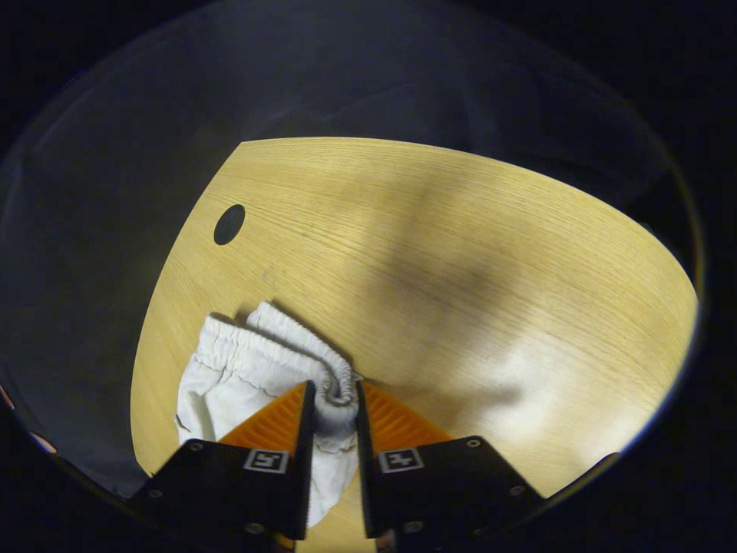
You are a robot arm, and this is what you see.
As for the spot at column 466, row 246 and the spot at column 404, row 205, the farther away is the spot at column 404, row 205.
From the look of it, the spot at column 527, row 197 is 14 centimetres from the camera.
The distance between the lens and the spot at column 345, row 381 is 13 centimetres.
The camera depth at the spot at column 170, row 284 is 28 centimetres.
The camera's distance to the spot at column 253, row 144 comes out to 32 centimetres.
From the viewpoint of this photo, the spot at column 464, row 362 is 13 centimetres away.
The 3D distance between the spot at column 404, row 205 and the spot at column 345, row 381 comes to 14 centimetres.
